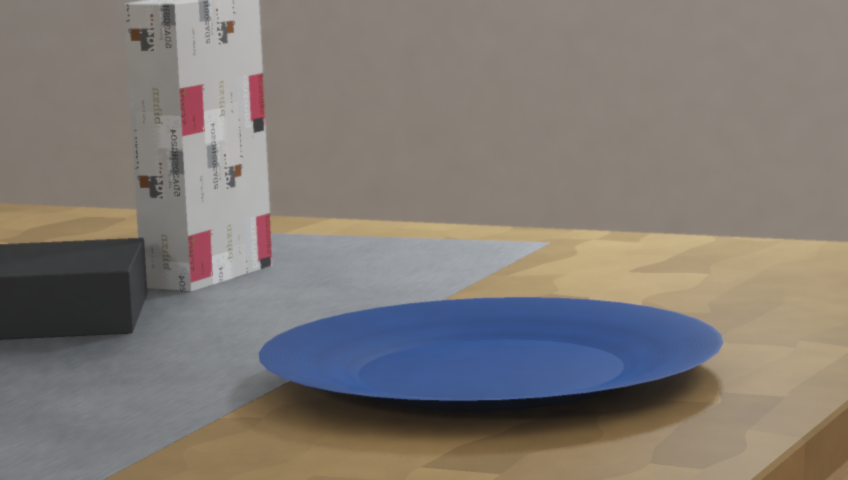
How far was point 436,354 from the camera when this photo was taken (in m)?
1.177

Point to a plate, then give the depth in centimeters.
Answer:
[490, 351], 117.9 centimeters

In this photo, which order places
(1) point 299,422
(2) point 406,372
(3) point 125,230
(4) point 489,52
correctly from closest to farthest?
(1) point 299,422 < (2) point 406,372 < (3) point 125,230 < (4) point 489,52

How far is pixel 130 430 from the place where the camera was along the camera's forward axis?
3.477 feet

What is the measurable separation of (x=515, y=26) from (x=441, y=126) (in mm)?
277

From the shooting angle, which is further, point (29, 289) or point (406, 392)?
point (29, 289)

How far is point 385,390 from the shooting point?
43.39 inches

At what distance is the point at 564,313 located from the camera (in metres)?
1.224

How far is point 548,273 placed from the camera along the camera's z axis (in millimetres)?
1411

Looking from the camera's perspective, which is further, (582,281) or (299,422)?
(582,281)

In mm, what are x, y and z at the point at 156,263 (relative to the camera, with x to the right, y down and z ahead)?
(-169, 15, 1403)

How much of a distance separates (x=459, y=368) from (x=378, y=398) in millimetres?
69

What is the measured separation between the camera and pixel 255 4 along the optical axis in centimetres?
143.7

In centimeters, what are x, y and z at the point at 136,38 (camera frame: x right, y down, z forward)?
(-17.9, -12.6, 138.1)

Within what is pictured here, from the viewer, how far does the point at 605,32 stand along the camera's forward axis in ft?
14.993

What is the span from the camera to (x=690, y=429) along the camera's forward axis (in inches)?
40.28

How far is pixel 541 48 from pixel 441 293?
330.7 centimetres

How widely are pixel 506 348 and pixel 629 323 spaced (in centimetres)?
6.9
